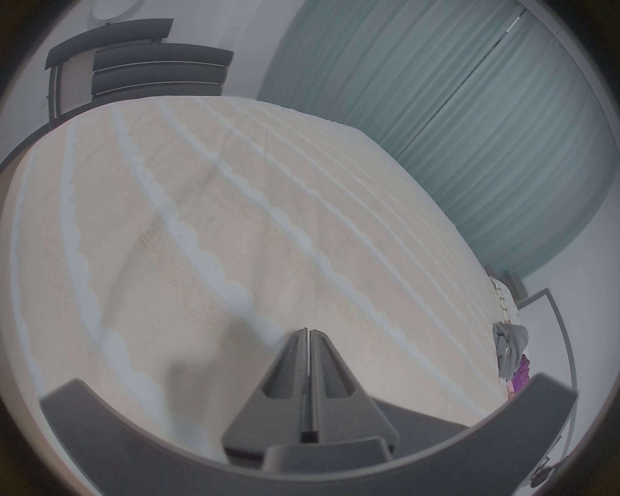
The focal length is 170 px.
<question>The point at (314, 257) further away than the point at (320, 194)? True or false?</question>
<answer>false</answer>
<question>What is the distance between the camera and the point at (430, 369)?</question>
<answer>approx. 14.5 cm</answer>
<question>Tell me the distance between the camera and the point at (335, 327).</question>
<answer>approx. 12.5 cm</answer>
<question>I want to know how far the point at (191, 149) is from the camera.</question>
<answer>approx. 15.2 cm</answer>
